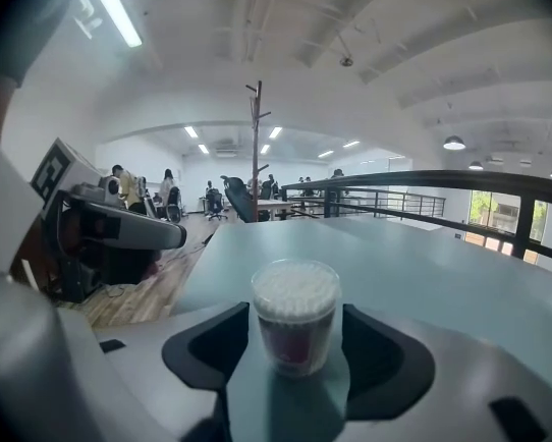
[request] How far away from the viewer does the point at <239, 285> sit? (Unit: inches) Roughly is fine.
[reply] The point at <239, 285> sits about 9 inches away.
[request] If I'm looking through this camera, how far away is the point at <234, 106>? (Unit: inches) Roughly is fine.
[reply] Approximately 96 inches.
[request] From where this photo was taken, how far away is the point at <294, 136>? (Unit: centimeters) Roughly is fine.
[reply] Maybe 512 centimeters.
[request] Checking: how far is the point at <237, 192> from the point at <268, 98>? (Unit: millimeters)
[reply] 2340 millimeters
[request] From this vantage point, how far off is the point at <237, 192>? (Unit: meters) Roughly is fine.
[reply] 1.58 meters or so.
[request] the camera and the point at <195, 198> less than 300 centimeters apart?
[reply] no
